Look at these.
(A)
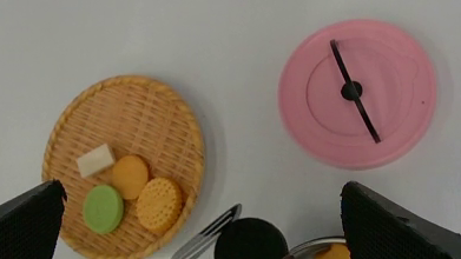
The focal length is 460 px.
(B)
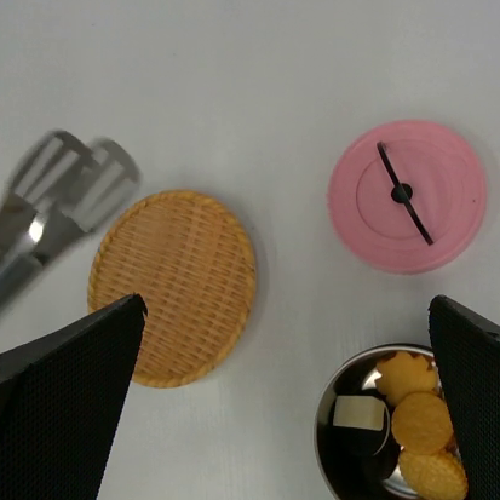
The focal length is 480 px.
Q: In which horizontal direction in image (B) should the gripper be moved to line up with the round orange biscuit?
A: Right.
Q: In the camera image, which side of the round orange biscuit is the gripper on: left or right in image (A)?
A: Right.
